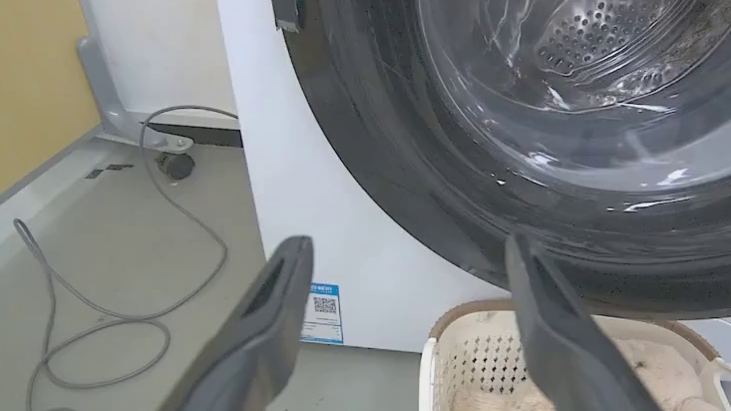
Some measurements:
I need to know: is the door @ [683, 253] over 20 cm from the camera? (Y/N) Y
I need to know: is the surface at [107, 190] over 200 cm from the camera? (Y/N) N
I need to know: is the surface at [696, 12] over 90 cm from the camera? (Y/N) N
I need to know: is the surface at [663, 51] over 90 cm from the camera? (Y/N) N
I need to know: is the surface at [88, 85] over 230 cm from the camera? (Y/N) N
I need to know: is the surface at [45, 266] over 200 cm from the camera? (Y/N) N
